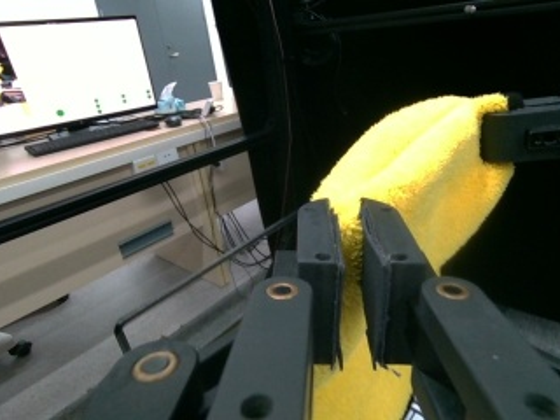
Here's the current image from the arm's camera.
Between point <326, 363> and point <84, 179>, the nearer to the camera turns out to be point <326, 363>.
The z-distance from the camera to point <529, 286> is 1.14 m.
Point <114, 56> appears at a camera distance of 1.52 m.
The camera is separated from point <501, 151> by 0.17 m.
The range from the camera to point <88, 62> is 1.47 m.
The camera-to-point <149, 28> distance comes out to 4.61 m.
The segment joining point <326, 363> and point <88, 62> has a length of 1.67 m.
